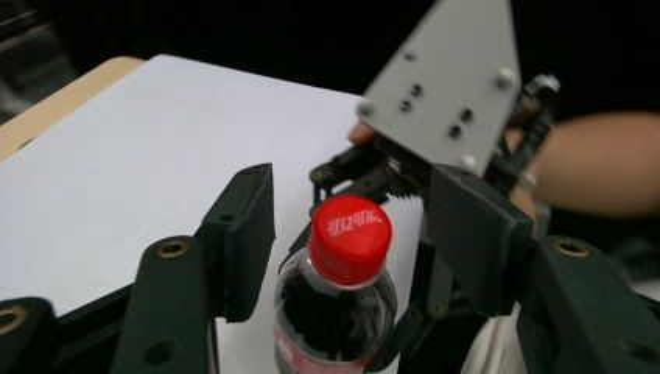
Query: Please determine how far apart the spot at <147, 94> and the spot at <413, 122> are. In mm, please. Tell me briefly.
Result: Straight-line distance, the spot at <147, 94> to the spot at <413, 122>: 494 mm.
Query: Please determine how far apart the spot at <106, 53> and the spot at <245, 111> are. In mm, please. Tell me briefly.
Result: Straight-line distance, the spot at <106, 53> to the spot at <245, 111>: 990 mm.
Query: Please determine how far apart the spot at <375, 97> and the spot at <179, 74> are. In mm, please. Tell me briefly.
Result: Straight-line distance, the spot at <375, 97> to the spot at <179, 74>: 510 mm.
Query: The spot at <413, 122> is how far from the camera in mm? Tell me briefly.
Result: The spot at <413, 122> is at a depth of 130 mm.
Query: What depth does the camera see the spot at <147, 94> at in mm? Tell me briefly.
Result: The range from the camera to the spot at <147, 94> is 502 mm.
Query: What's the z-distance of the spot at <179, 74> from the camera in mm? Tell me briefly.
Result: From where the picture was taken, the spot at <179, 74> is about 547 mm away.
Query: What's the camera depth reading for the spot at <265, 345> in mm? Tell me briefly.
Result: Along the camera's viewing axis, the spot at <265, 345> is 284 mm out.
